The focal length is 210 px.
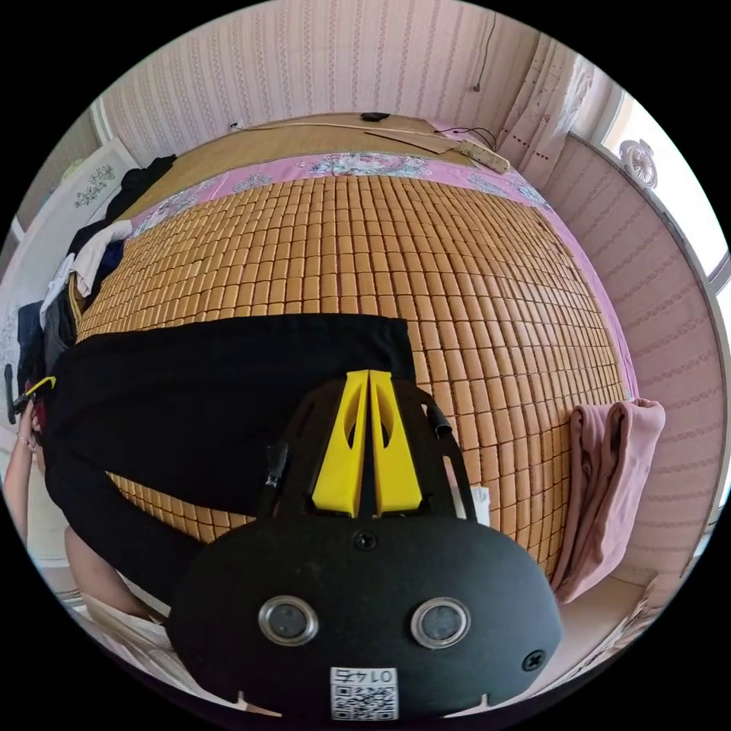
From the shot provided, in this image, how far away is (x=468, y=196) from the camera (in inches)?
15.74

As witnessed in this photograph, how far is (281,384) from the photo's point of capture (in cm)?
24.1

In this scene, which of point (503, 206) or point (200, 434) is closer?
point (200, 434)

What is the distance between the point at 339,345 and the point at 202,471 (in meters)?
0.242

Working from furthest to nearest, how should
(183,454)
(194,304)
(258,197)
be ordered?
(258,197), (194,304), (183,454)

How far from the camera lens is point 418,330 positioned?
27.7cm

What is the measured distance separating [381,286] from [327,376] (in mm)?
153

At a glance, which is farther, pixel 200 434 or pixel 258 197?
pixel 258 197

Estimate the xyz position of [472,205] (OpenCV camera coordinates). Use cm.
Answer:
(25.4, -40.6, 38.4)

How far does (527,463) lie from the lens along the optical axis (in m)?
0.231

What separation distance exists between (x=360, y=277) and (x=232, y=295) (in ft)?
0.664

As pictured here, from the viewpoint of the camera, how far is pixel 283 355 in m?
0.251

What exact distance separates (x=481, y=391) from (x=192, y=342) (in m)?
0.412

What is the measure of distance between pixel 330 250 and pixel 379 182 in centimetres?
27.7

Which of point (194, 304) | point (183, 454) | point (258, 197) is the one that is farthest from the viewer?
point (258, 197)

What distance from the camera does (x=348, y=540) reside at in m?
0.044

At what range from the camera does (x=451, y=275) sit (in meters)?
0.306

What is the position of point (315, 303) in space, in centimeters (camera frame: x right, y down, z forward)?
(-7.2, -9.7, 28.2)

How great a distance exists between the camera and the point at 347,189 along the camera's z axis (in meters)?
0.371

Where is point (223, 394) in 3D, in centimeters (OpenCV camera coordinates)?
(-18.1, 2.6, 23.3)

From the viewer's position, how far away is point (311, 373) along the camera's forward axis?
247mm

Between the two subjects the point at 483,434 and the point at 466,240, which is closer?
the point at 483,434

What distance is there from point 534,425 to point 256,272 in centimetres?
48.6
